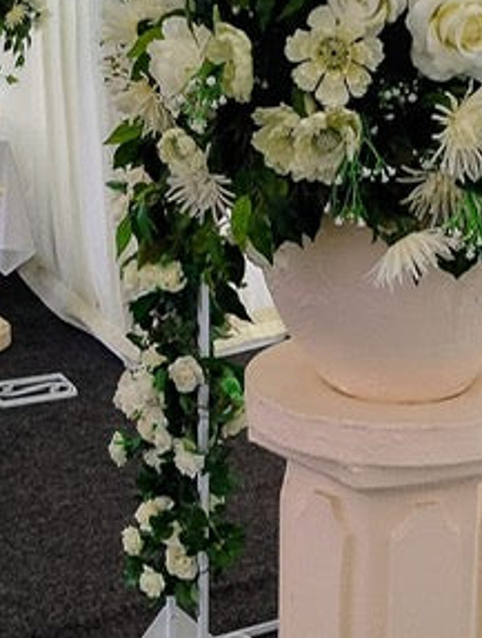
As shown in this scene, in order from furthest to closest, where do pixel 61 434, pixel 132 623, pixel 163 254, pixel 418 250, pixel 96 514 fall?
pixel 61 434, pixel 96 514, pixel 132 623, pixel 163 254, pixel 418 250

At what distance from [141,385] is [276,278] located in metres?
1.12

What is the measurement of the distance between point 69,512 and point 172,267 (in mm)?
1372

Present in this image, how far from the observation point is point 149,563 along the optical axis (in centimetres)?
252

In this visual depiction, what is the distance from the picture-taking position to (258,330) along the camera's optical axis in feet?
16.4

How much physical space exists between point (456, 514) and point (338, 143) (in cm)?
53

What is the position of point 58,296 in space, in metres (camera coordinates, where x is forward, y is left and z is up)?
(5.48, 0.80, 0.10)

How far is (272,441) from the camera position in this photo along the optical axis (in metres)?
1.43

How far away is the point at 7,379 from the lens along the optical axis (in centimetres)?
466

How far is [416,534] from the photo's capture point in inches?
56.2

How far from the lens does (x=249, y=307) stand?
497cm

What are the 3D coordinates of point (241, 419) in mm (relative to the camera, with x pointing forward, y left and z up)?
(2470, -1, -201)

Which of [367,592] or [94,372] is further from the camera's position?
[94,372]

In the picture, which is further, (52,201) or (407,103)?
(52,201)

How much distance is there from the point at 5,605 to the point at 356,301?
6.38ft

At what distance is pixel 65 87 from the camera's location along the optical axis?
17.4 ft

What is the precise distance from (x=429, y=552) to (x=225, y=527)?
109 centimetres

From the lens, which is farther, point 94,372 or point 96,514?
point 94,372

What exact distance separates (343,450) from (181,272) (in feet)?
3.46

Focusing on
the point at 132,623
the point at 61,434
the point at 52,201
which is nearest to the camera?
the point at 132,623

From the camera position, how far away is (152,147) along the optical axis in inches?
55.3

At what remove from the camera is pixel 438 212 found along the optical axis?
1.17 m

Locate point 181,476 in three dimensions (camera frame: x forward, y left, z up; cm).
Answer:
(248, 12, -32)
